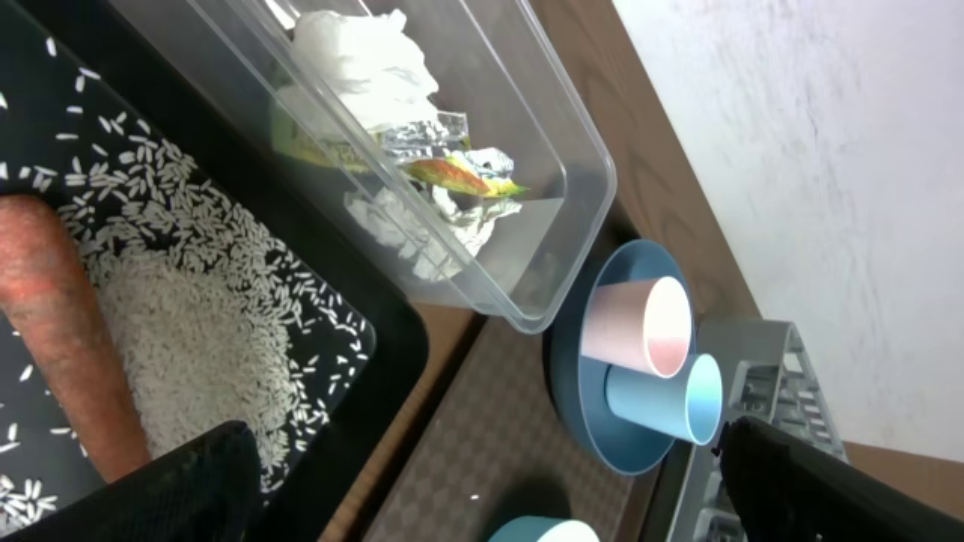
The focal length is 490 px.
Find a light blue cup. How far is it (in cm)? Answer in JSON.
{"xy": [674, 405], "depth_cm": 39.7}
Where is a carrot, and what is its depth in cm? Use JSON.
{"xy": [48, 298], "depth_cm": 17.4}
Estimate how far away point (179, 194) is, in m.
0.23
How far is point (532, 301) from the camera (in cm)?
26.8
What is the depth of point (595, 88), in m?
0.47
